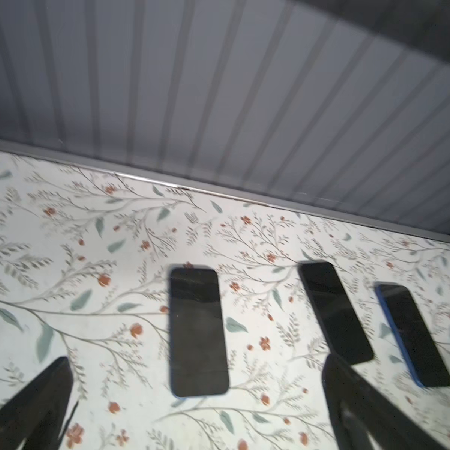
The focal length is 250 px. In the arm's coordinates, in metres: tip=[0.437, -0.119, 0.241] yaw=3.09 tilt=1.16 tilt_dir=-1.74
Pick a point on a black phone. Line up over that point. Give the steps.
Black phone: at (341, 327)
Going straight down, the gripper lands at: (138, 414)
Error right in the picture ≈ 0.287 m
Error up in the picture ≈ 0.104 m
Picture right, in the arm's axes = (cos(yaw), sin(yaw)) = (cos(3.09), sin(3.09)) = (-0.999, 0.052)
Picture up, in the arm's axes = (-sin(yaw), cos(yaw)) = (-0.052, -0.999)
Move = error right × picture right + error up × picture up = 0.287 × (-0.999, 0.052) + 0.104 × (-0.052, -0.999) = (-0.292, -0.089) m
Goal = tip + move = (0.437, -0.119) + (-0.292, -0.089) = (0.145, -0.208) m
Distance to move = √((-0.292)² + (-0.089)²) = 0.305 m
Lined up before moving (within 0.02 m)? 0.305 ≥ 0.02, so no
